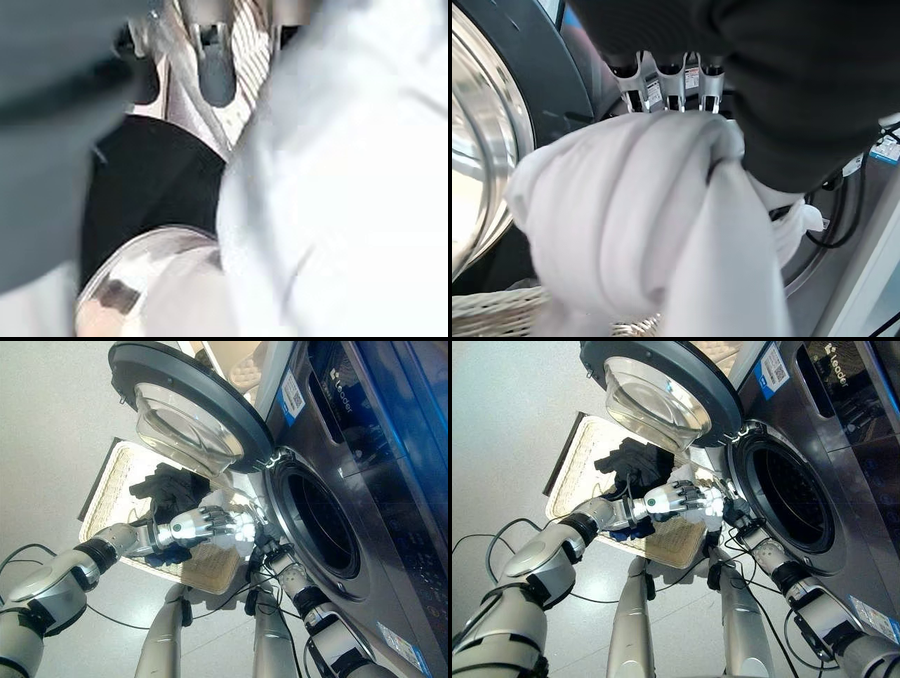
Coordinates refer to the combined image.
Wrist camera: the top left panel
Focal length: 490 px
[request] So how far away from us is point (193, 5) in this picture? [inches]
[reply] Approx. 5.3 inches.
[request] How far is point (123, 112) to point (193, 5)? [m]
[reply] Approx. 0.076 meters.
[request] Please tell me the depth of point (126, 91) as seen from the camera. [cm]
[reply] Approx. 6.5 centimeters.
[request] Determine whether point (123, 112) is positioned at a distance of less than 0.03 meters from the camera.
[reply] No.
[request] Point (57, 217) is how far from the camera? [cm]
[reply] Approx. 6.5 centimeters.
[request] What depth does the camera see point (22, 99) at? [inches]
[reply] Approx. 2.2 inches.
